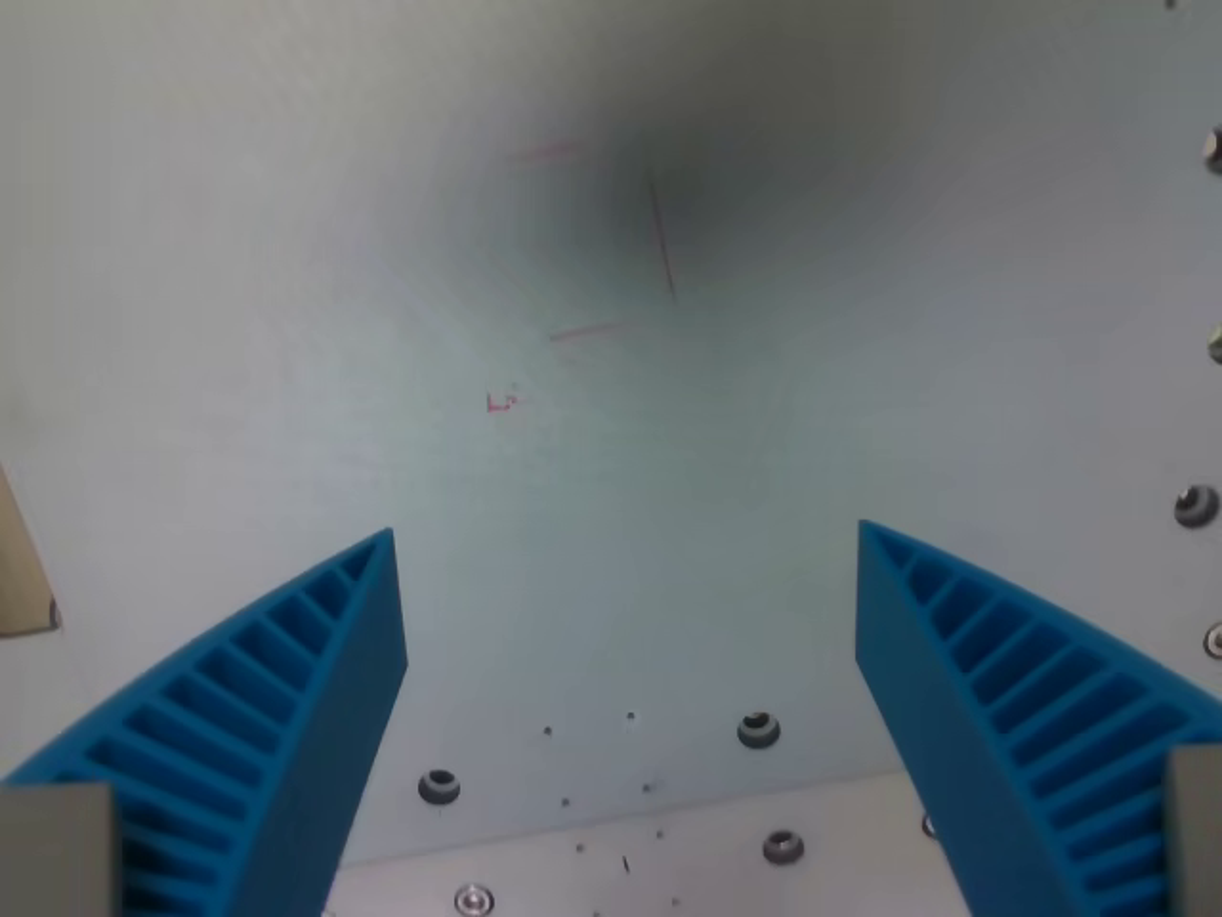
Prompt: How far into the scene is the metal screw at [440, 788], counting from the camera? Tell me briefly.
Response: 495 mm.

